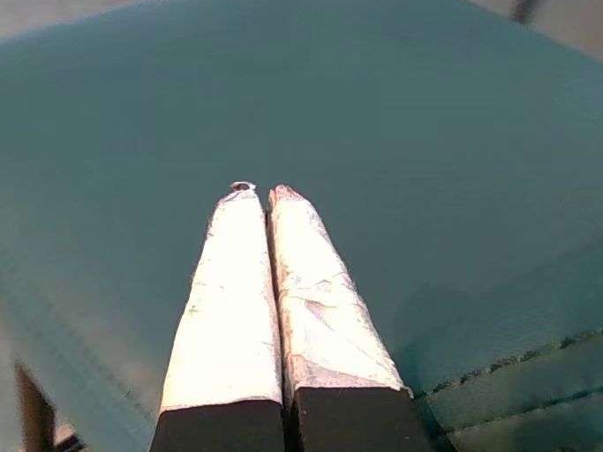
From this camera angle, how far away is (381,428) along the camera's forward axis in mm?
78

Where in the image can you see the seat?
(282, 89)

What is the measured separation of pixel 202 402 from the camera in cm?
7.9

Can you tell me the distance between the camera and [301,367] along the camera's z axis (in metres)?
0.085

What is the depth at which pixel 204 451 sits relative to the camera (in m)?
0.072
